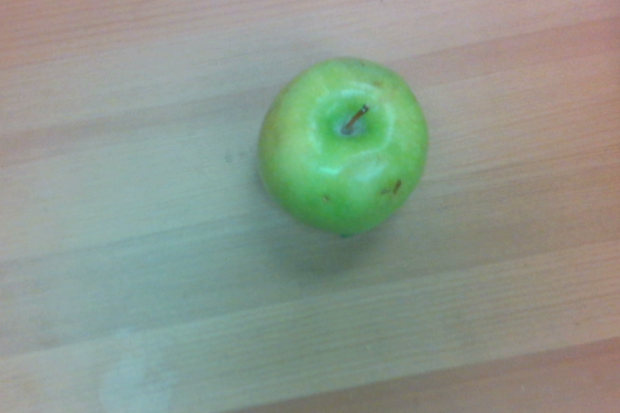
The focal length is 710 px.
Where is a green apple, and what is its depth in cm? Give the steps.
Position in the image: (342, 148)
Endpoints: (282, 207), (405, 83)
Size in the image = √((405 − 282)² + (207 − 83)²) = 175 px
Real size ≈ 6.6 cm
Depth = focal length × real size / size in the image = 710 × 6.6 / 175 = 26.8 cm
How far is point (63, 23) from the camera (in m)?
0.319
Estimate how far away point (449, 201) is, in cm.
32.1
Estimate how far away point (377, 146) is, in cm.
26.5
